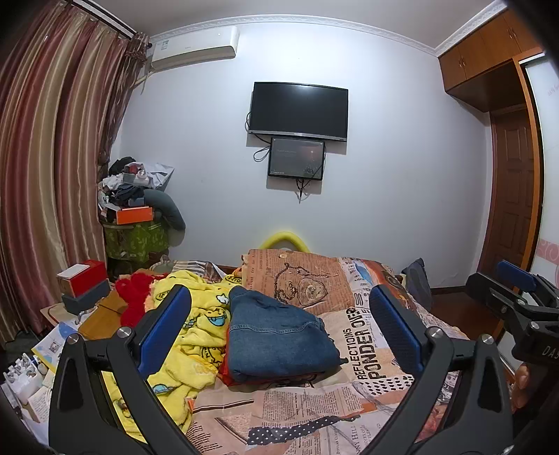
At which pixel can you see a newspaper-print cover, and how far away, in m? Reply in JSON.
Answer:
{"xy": [363, 354], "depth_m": 0.431}

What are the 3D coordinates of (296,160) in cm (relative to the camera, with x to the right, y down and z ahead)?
(12.1, -45.9, 147.5)

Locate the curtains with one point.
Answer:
(52, 158)

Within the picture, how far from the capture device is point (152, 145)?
1.579 m

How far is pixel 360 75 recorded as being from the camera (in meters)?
1.364

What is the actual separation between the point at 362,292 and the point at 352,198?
3.289ft

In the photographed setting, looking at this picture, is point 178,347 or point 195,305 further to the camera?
point 195,305

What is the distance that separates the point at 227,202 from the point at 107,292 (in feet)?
3.619

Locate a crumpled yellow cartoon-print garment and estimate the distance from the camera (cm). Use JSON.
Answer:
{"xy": [191, 335], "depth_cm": 43.6}

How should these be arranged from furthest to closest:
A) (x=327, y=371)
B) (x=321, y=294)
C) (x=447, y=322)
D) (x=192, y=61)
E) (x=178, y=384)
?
(x=192, y=61), (x=447, y=322), (x=321, y=294), (x=327, y=371), (x=178, y=384)

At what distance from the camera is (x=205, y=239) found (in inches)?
67.41

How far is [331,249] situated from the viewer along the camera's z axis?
5.486 ft

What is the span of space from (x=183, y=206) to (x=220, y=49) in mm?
1388

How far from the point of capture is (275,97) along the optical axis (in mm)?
1389

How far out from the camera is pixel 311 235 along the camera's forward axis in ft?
5.436

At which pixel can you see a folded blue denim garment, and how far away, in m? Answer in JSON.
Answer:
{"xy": [279, 337], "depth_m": 0.445}

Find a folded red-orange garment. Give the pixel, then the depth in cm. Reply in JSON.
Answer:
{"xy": [228, 376], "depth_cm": 38.1}

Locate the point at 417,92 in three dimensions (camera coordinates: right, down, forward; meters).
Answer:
(1.232, -1.189, 1.341)

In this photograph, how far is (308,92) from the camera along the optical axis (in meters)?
1.367

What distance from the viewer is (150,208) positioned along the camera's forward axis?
4.209 ft

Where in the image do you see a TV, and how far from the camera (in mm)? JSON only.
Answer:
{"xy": [298, 110], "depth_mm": 1402}

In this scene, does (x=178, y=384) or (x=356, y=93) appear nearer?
(x=178, y=384)

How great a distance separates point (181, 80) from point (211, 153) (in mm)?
819
